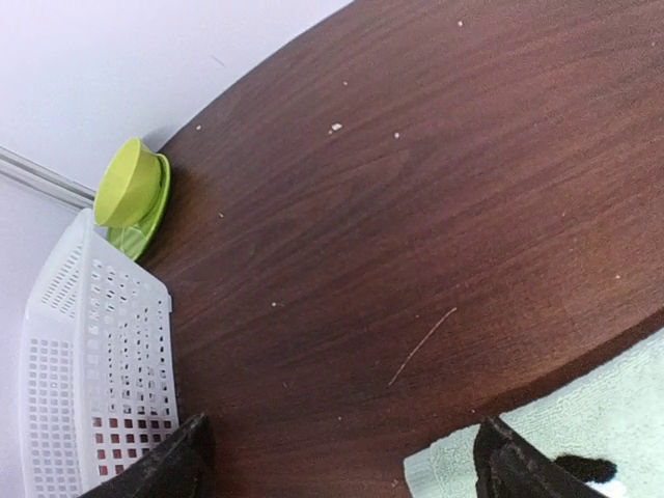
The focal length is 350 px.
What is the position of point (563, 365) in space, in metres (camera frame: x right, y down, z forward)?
(0.108, 0.051, 0.141)

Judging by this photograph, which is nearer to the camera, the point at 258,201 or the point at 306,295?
the point at 306,295

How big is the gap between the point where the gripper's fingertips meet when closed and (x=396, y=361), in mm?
96

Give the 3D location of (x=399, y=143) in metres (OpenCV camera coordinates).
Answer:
(0.040, -0.078, 0.225)

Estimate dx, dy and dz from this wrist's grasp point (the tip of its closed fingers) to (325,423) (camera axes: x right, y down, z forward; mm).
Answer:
(-10, 45, 100)

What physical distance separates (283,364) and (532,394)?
0.15 m

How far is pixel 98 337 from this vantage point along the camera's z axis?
0.20 m

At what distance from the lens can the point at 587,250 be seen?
14.9 centimetres

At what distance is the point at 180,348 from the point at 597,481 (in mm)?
311

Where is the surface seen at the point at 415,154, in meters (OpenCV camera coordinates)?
(0.049, -0.069, 0.217)

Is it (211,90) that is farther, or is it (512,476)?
(211,90)

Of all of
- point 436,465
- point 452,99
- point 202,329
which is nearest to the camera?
point 436,465

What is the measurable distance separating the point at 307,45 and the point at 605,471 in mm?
418

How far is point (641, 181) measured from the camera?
0.458 ft

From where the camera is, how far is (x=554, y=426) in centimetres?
12.8

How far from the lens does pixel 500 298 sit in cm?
16.7

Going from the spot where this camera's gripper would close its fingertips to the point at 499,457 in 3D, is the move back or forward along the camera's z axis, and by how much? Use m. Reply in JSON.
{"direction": "back", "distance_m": 0.017}

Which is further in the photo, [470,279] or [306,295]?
[306,295]

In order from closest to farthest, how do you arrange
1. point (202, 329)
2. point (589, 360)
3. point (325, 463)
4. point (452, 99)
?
point (589, 360), point (325, 463), point (452, 99), point (202, 329)

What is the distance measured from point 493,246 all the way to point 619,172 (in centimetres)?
8.8

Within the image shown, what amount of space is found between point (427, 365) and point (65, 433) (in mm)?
416

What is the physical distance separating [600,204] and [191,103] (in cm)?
43.9

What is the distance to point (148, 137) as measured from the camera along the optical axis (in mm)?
412

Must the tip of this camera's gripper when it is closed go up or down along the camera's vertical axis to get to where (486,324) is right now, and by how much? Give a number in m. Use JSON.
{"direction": "up", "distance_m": 0.020}

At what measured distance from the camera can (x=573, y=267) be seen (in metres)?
0.15

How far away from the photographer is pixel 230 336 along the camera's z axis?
0.822 ft

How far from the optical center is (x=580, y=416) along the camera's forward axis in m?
0.12
